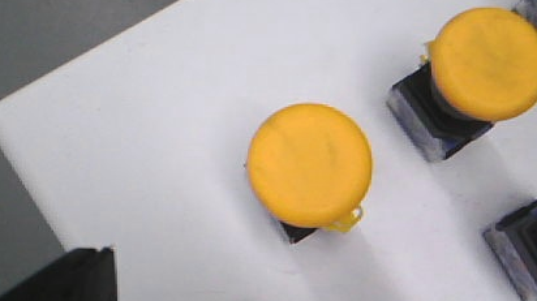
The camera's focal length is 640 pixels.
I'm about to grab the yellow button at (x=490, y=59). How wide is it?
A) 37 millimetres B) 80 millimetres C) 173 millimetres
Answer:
A
